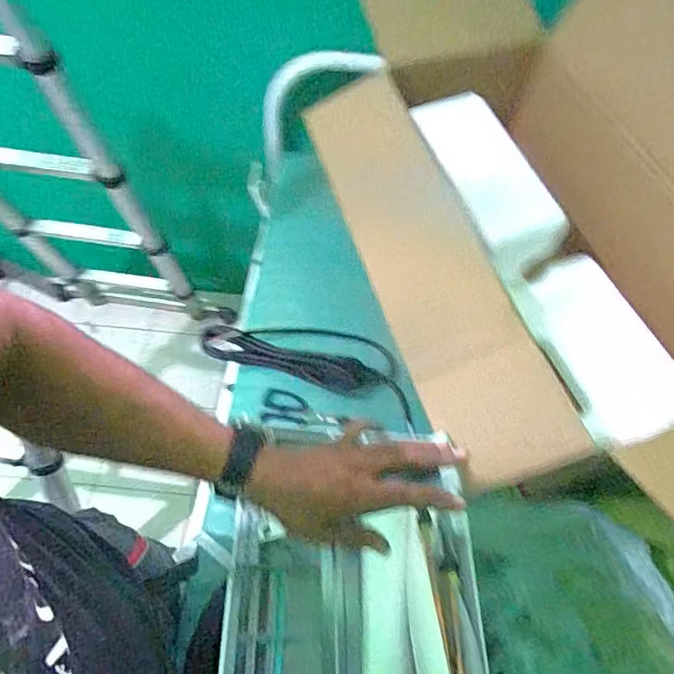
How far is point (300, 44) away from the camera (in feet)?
4.04

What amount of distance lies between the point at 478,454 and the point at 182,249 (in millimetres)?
1207

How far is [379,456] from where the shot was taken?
0.43m

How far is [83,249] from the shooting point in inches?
61.53

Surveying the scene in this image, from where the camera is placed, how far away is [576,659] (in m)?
0.63

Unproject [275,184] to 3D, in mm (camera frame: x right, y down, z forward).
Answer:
(-162, -392, 1334)

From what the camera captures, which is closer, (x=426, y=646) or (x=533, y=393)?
(x=426, y=646)

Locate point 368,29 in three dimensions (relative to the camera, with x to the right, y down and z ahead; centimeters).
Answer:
(7.2, -72.2, 124.3)

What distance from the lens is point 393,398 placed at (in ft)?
2.99

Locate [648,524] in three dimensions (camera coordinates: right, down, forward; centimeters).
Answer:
(46.1, 27.9, 74.4)

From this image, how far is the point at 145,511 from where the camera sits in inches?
56.03

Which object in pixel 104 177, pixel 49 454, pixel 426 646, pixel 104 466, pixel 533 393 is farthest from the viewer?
pixel 104 466

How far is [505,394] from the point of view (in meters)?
0.66

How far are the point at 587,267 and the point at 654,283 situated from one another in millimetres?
139

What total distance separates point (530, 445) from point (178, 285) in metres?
1.43

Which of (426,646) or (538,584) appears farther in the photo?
(538,584)

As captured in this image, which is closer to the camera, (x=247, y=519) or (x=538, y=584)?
(x=247, y=519)

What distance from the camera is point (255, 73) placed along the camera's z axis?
1241 millimetres

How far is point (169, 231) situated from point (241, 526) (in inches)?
46.28

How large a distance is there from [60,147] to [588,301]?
1184 millimetres

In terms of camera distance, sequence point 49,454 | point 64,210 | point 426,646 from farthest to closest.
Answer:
point 64,210, point 49,454, point 426,646

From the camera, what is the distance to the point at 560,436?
621 millimetres

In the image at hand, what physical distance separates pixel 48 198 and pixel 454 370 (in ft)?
3.78
